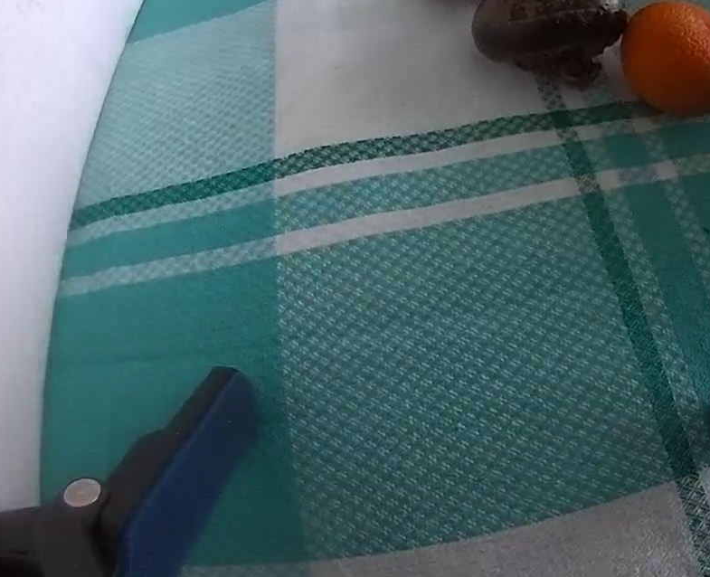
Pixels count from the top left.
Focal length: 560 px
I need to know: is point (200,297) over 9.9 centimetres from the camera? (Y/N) Y
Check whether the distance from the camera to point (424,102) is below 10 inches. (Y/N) Y
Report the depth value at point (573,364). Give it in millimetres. 111 millimetres
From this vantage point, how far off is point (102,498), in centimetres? 7.7 centimetres
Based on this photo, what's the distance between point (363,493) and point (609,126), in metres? 0.111 metres
